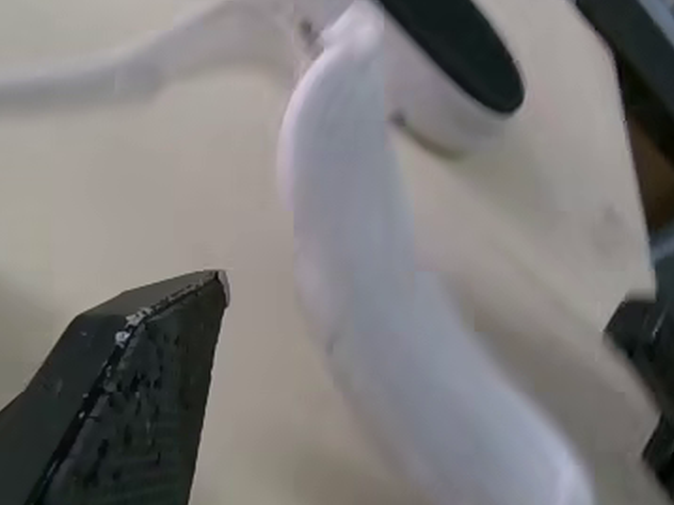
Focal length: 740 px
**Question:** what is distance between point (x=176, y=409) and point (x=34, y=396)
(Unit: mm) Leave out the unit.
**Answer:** 19

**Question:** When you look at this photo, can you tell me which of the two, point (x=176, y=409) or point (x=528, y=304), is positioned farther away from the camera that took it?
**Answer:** point (x=528, y=304)

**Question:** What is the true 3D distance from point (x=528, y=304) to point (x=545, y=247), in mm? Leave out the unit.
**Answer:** 45

